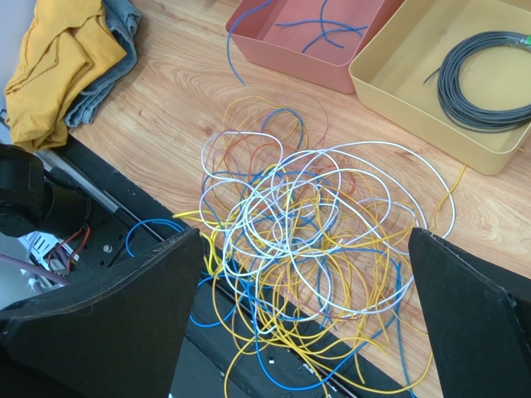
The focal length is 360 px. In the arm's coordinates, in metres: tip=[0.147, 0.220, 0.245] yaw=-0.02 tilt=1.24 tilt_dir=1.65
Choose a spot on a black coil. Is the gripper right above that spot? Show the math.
Black coil: pixel (483, 120)
Going straight down, the gripper lands at: (371, 288)
Error right in the image ≈ 0.127 m
Error up in the image ≈ 0.162 m
Image right, in the arm's axes = (cos(yaw), sin(yaw)) = (cos(-0.02), sin(-0.02)) = (1.000, -0.020)
Image up, in the arm's axes = (-sin(yaw), cos(yaw)) = (0.020, 1.000)
Move = error right * image right + error up * image up = 0.127 * (1.000, -0.020) + 0.162 * (0.020, 1.000) = (0.130, 0.159) m
Goal = tip + move = (0.147, 0.220) + (0.130, 0.159) = (0.277, 0.379) m
Length of the move = sqrt(0.130^2 + 0.159^2) = 0.205 m
Lined up (within 0.02 m)? 0.205 >= 0.02, so no
